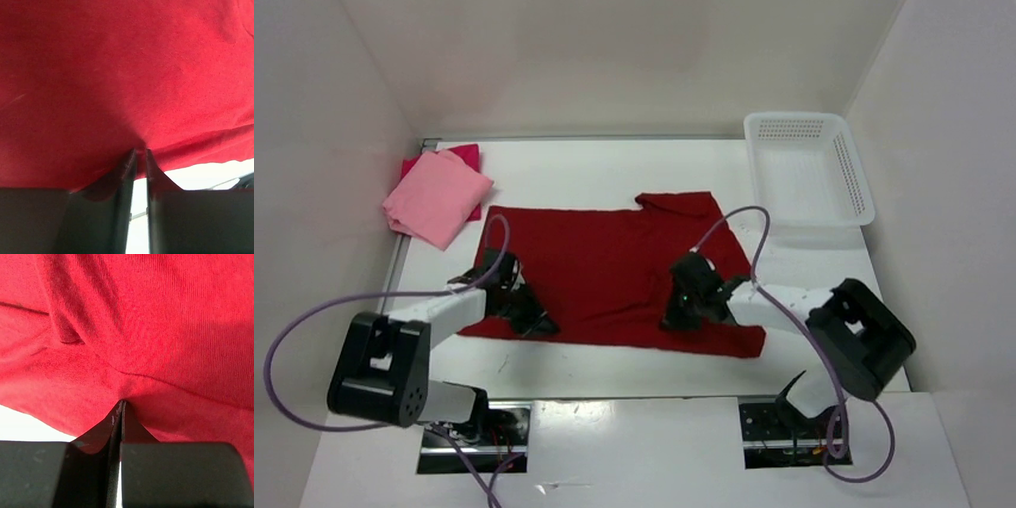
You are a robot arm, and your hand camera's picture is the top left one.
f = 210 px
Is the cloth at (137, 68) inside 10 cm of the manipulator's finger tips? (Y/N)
Y
